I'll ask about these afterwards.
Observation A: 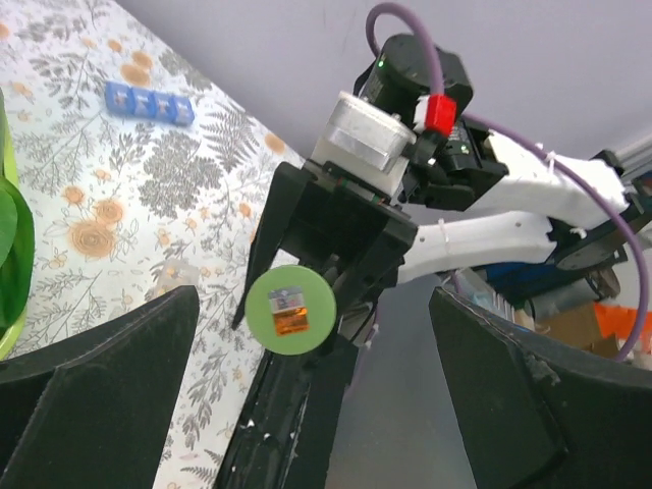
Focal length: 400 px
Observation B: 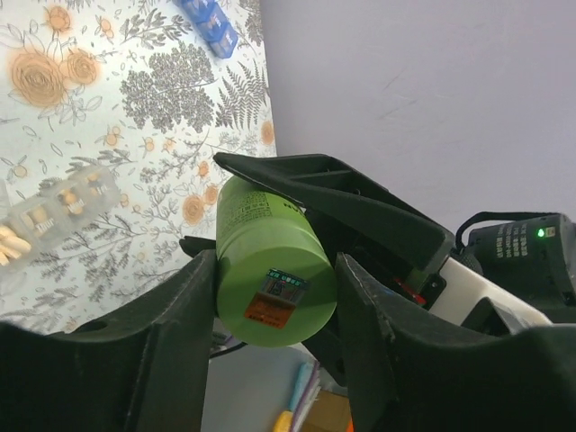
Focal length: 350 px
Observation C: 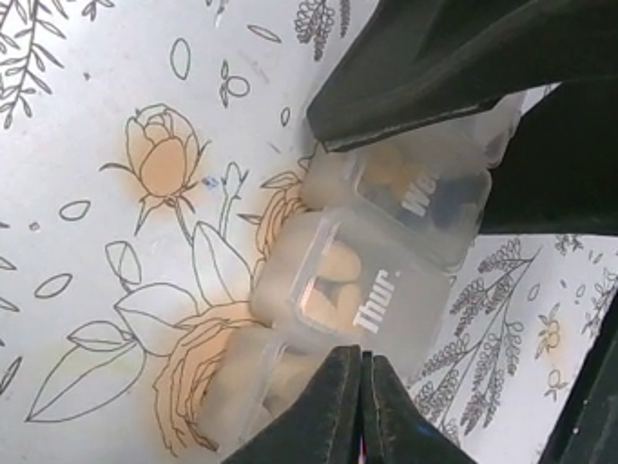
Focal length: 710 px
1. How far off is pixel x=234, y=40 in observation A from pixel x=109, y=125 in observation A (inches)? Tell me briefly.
They're about 11in apart.
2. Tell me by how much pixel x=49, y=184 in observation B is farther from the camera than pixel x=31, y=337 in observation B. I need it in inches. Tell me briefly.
Pixel x=49, y=184 in observation B is farther by 10in.
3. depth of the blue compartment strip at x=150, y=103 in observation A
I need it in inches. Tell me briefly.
Approximately 21in.
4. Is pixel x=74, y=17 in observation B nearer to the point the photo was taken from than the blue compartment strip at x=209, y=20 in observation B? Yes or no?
Yes
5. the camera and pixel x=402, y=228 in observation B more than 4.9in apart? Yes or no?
Yes
